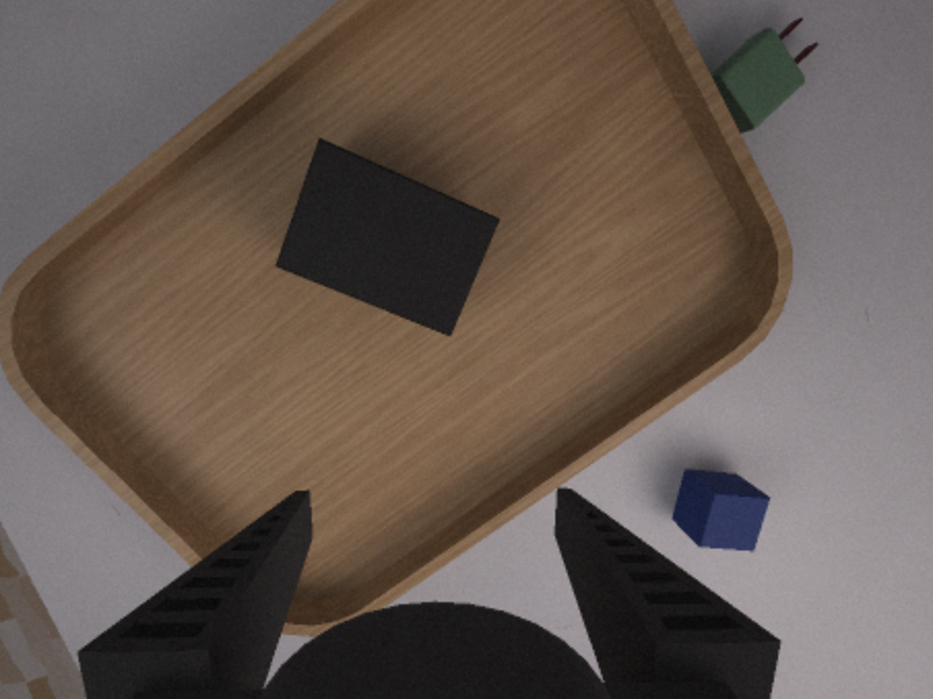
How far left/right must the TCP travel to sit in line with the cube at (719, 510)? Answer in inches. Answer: 5.6 to the right
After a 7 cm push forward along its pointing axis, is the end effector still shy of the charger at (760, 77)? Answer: yes
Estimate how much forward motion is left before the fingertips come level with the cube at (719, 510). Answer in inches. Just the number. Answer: 3.7
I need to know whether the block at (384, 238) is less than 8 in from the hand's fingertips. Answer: yes
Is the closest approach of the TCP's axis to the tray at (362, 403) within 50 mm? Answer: yes
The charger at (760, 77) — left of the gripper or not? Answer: no
